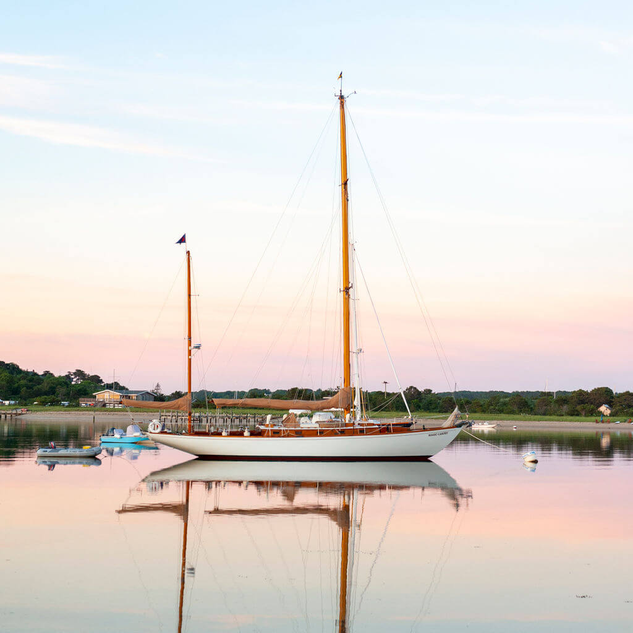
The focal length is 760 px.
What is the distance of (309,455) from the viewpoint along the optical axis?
40.9 meters

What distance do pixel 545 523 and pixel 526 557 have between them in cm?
527

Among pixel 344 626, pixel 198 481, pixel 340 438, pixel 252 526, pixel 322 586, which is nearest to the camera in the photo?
pixel 344 626

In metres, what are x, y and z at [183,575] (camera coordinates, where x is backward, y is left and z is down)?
(-16.14, 2.82, 5.50)

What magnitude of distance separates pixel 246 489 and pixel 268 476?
4.86 m

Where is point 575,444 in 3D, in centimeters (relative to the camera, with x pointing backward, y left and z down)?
(-6831, -2334, 1149)

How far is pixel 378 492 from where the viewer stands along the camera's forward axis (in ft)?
95.0

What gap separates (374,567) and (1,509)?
13529 mm

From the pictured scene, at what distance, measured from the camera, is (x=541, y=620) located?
43.8ft

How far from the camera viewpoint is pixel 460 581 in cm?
1600

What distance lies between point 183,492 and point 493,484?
13620 millimetres

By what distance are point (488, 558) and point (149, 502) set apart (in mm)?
12891

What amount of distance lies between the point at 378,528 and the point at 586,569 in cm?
611

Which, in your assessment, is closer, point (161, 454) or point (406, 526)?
point (406, 526)

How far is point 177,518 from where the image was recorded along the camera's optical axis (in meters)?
22.8

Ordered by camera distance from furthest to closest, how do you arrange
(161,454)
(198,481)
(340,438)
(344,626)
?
(161,454) → (340,438) → (198,481) → (344,626)

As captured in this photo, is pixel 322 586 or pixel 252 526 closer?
pixel 322 586

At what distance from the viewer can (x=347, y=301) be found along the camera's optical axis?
43656 millimetres

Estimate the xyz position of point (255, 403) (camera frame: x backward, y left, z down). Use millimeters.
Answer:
(-45250, 3630, 5214)

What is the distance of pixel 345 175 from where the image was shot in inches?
1797

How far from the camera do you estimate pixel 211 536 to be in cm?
2011

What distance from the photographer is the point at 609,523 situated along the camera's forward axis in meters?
23.5

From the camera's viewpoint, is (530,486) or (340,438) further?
(340,438)
